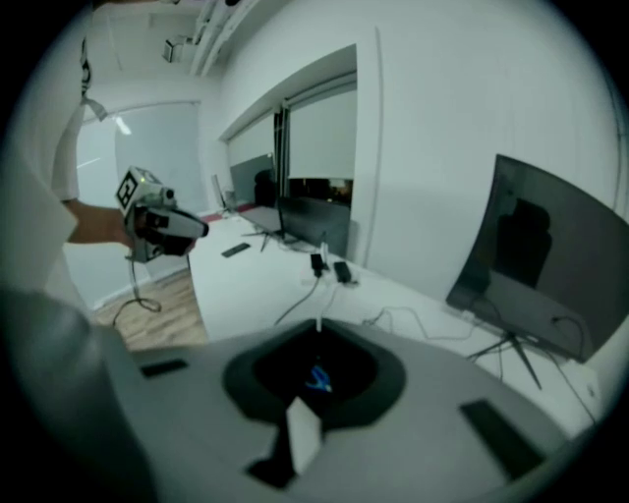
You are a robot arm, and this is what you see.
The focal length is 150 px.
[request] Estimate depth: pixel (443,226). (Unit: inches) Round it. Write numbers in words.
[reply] Seventeen inches
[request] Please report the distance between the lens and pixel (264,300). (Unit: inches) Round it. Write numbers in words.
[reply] Eighteen inches
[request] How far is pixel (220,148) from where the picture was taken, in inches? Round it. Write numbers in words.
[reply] Sixty-eight inches
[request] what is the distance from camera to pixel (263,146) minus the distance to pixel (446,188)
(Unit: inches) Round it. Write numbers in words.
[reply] Thirty-one inches
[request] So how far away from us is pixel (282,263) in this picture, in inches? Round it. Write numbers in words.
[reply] Twenty-six inches
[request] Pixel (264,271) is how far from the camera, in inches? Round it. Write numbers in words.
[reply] Twenty-four inches
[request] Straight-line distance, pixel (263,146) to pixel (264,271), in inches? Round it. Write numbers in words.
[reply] Forty-eight inches
